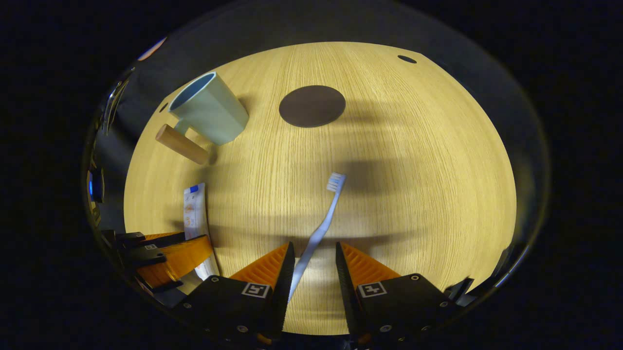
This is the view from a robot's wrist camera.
Question: Estimate how far from the lens the toothbrush is.
Answer: 136 mm.

